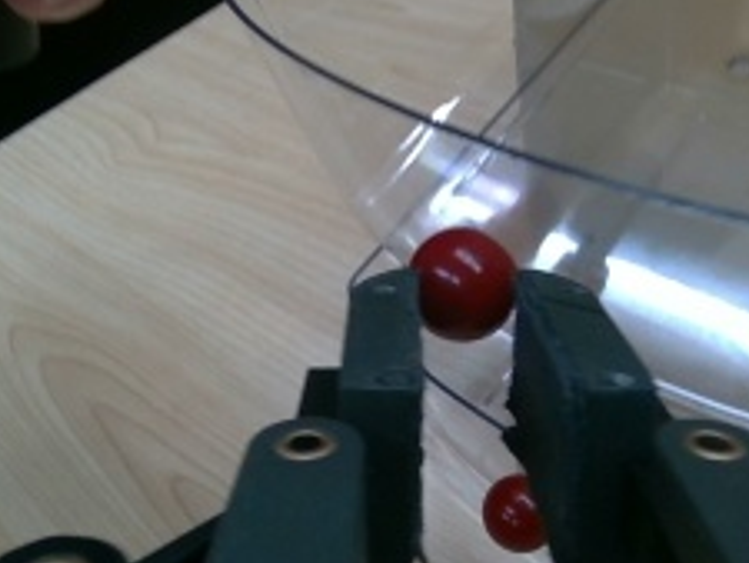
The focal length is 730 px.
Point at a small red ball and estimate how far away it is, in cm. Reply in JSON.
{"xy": [514, 528], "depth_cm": 15.7}
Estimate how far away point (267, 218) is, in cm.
31.8
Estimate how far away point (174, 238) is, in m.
0.320
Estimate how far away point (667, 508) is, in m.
0.068
